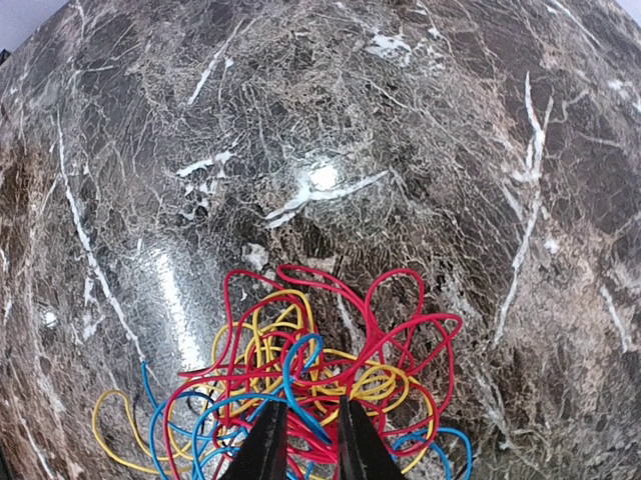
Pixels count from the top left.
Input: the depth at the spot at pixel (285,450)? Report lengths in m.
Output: 0.067 m
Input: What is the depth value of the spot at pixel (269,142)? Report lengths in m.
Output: 0.197 m
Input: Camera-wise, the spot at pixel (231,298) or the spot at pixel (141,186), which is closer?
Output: the spot at pixel (231,298)
